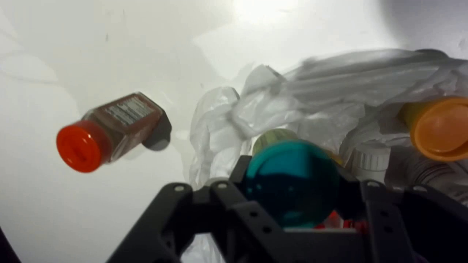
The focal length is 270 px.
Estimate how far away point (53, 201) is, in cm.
43.4
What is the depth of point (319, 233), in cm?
9.5
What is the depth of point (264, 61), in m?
0.27
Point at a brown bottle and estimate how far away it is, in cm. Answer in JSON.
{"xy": [117, 124], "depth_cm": 24.1}
